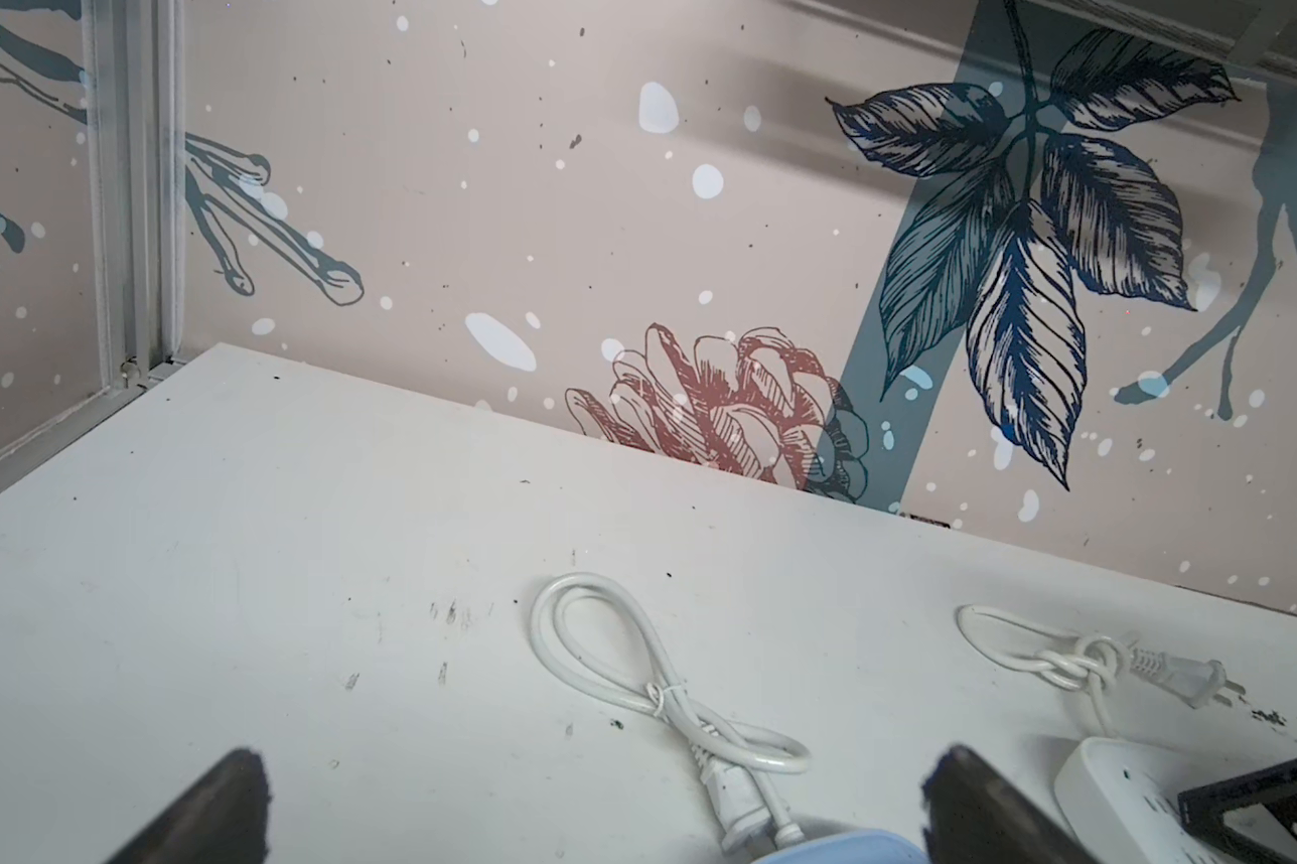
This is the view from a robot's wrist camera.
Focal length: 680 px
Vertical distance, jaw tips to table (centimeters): 17
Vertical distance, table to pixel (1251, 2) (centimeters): 35
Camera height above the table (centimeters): 25
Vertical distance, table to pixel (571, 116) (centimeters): 22
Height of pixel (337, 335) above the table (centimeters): 2
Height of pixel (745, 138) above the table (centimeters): 23
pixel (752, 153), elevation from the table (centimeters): 22
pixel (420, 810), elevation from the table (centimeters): 0
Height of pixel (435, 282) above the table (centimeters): 8
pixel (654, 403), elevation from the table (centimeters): 3
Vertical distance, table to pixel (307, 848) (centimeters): 0
